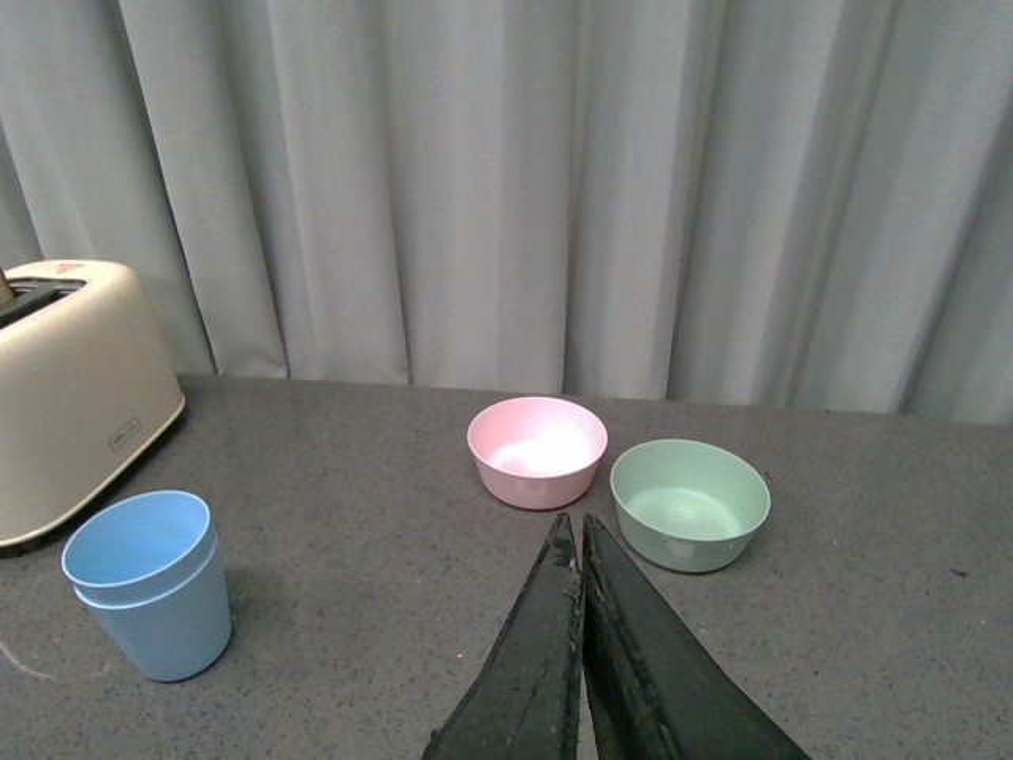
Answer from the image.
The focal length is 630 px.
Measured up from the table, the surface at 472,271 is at 135 millimeters.
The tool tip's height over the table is 281 millimeters.
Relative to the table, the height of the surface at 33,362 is 135 millimeters.
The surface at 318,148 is 256 millimeters above the table.
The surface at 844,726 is 0 millimeters above the table.
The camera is 350 millimeters above the table.
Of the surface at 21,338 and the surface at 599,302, the surface at 21,338 is higher.
